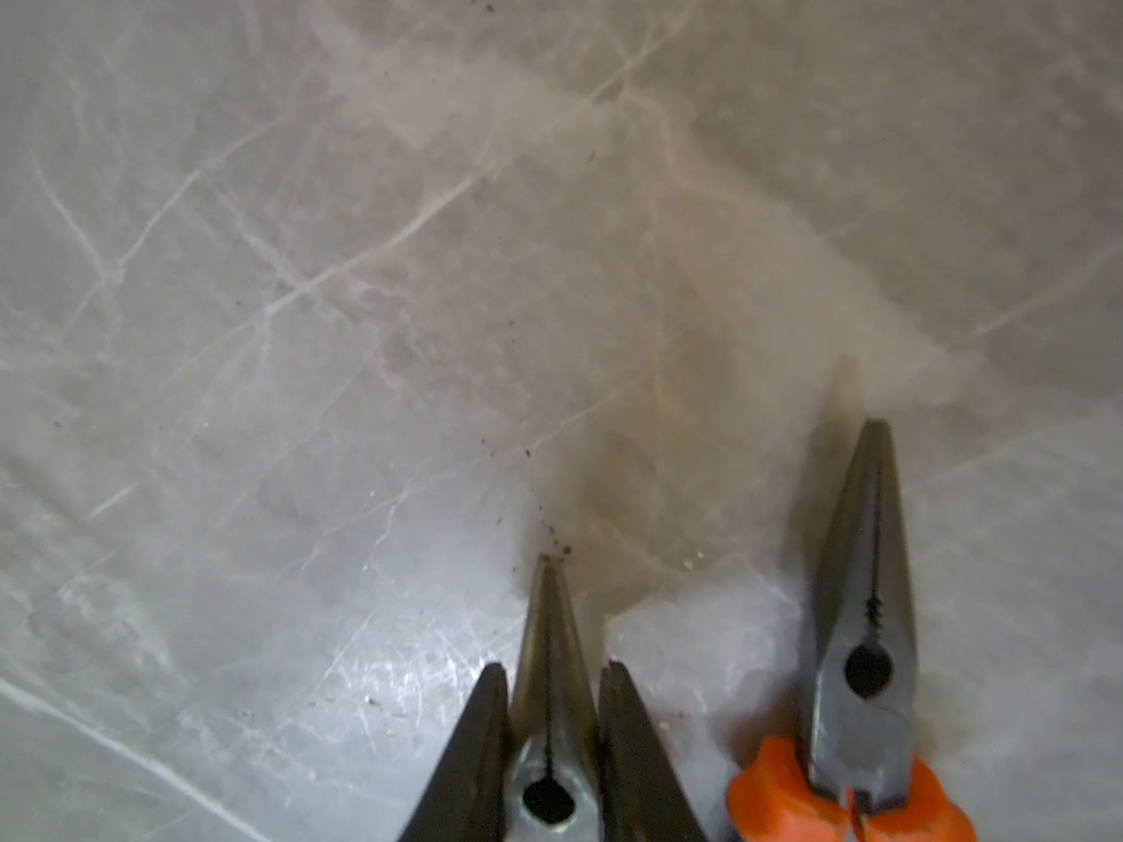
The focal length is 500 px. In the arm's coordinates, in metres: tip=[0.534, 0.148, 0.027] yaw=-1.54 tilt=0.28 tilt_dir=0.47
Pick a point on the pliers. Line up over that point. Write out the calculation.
Pliers: pixel (823, 788)
Where the gripper would land: (544, 690)
Error right in the picture ≈ 0.054 m
Error up in the picture ≈ -0.019 m
Picture right, in the arm's axes = (cos(yaw), sin(yaw)) = (cos(-1.54), sin(-1.54)) = (0.031, -1.000)
Picture up, in the arm's axes = (-sin(yaw), cos(yaw)) = (1.000, 0.031)
Move = error right * picture right + error up * picture up = 0.054 * (0.031, -1.000) + (-0.019) * (1.000, 0.031) = (-0.017, -0.055) m
Goal = tip + move = (0.534, 0.148) + (-0.017, -0.055) = (0.517, 0.093) m
Length of the move = sqrt((-0.017)^2 + (-0.055)^2) = 0.058 m
Lined up before the move (within 0.02 m)? 0.058 >= 0.02, so no
